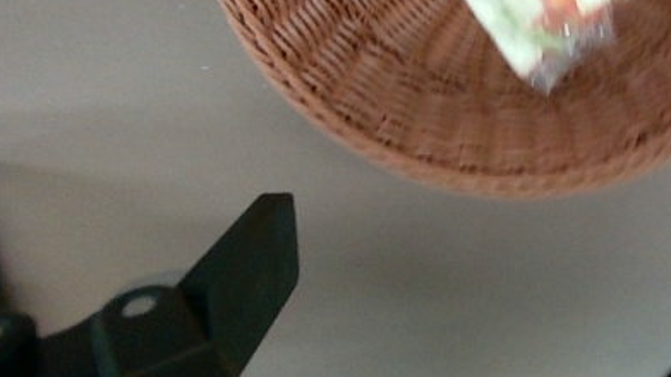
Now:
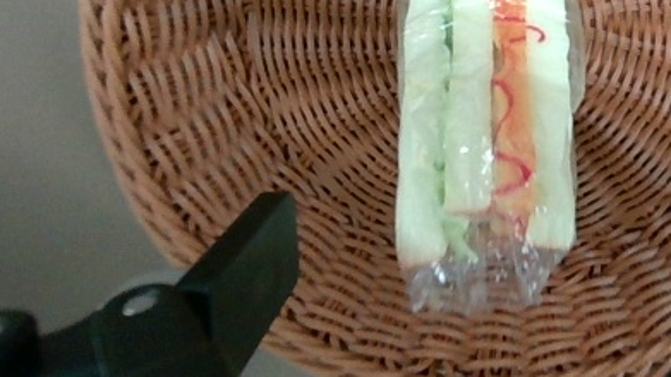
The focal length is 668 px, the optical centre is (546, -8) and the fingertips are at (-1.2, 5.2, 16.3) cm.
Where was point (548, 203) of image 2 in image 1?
out of view
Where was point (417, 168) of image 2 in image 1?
[493, 21]
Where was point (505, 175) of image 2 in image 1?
out of view
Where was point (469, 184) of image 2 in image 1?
[527, 7]
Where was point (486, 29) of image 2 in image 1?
out of view
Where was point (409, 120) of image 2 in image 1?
out of view
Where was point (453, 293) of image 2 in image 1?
[566, 72]
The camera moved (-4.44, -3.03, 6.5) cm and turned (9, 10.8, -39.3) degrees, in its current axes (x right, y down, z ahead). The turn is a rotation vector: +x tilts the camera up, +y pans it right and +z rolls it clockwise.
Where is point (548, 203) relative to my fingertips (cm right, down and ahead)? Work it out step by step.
Same point in image 1: out of view, so can't triangulate
Depth by eye: about 17.4 cm
Right of the camera = (x - centre x) * depth / focal length = (548 - 546) * 17.4 / 668 = 0.1 cm
Down from the camera = (y - centre y) * depth / focal length = (203 - (-8)) * 17.4 / 668 = 5.5 cm
Offset = (right, down, depth) - fingertips = (0.1, 5.5, 17.4) - (-1.2, 5.2, 16.3) = (1.3, 0.3, 1.1) cm
Between the fingers? maybe
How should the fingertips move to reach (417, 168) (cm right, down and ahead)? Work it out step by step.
Same point in image 1: (493, 21)
Lens distortion: small
With the camera's turn undone = (493, 21) rotated by (-9, -10.8, 39.3) degrees = (328, 37)
Disparity in y = 37 - 168 = -131 px
Pixels from centre = 37 - (-8) = 45 px
Depth = (focal length * move down - pixels from centre * move ahead) / disparity = (668 * (-3.03) - 45 * 6.5) / (-131) = (-2024.04 - 292.5) / (-131) = -2316.54 / (-131) = 17.7 cm
Right of the camera = (x - centre x) * depth / focal length = (417 - 546) * 17.7 / 668 = -3.4 cm
Down from the camera = (y - centre y) * depth / focal length = (168 - (-8)) * 17.7 / 668 = 4.7 cm
Offset = (right, down, depth) - fingertips = (-3.4, 4.7, 17.7) - (-1.2, 5.2, 16.3) = (-2.2, -0.5, 1.4) cm
Between the fingers? maybe
